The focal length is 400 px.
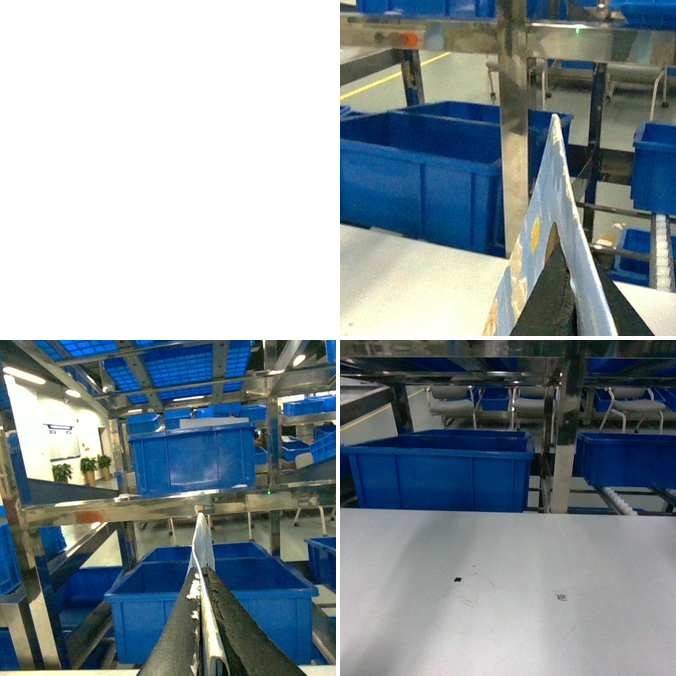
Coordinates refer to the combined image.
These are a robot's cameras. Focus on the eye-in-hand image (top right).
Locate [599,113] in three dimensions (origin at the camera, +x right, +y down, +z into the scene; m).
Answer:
(0.274, -0.163, 1.190)

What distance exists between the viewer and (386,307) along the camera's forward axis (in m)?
0.549

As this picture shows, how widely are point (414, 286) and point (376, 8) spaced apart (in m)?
0.588

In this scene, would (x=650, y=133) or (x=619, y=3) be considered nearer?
(x=619, y=3)

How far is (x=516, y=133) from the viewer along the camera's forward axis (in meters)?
0.522

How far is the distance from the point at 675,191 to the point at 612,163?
362 mm

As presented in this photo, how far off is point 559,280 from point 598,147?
119.5 cm

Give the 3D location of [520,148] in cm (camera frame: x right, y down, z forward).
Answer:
(1.7, -2.5, 53.1)

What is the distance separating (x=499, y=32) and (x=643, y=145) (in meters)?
0.551

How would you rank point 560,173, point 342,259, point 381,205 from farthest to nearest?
point 381,205 > point 342,259 > point 560,173

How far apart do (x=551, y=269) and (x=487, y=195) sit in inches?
23.67

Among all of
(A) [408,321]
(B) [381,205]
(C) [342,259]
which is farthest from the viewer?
(B) [381,205]

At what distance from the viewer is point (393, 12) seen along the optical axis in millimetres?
836

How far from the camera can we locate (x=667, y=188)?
92.7 cm

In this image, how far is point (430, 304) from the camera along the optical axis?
0.550m

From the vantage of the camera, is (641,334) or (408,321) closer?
(641,334)

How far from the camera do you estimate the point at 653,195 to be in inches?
37.17

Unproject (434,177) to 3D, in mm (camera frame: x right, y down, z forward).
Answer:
(-125, 17, 709)

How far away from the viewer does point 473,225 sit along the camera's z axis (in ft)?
2.330

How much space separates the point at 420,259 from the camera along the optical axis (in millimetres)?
630

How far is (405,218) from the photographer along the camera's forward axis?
0.762 m

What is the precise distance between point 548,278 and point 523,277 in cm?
6.6
